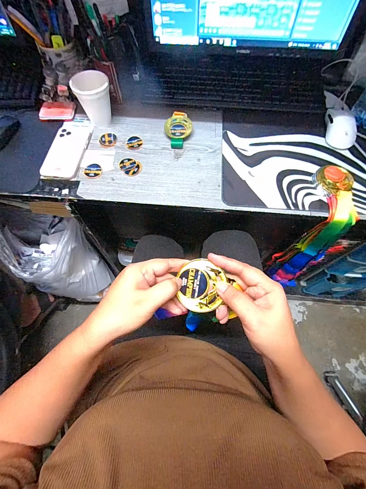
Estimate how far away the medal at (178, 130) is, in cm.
53.7
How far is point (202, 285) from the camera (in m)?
0.29
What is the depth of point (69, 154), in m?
0.50
